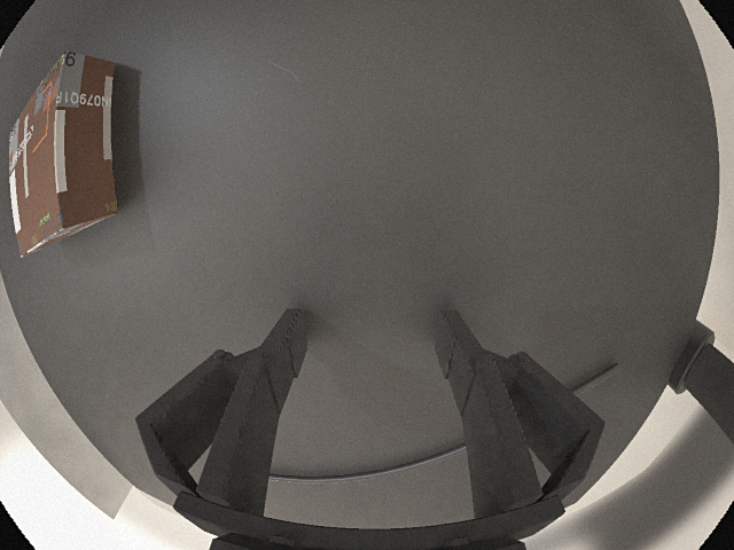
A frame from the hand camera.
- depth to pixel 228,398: 8.2 centimeters
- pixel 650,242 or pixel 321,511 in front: pixel 650,242
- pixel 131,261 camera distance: 12.1 centimeters
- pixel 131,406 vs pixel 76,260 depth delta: 5.5 centimeters
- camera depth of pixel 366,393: 14.3 centimeters
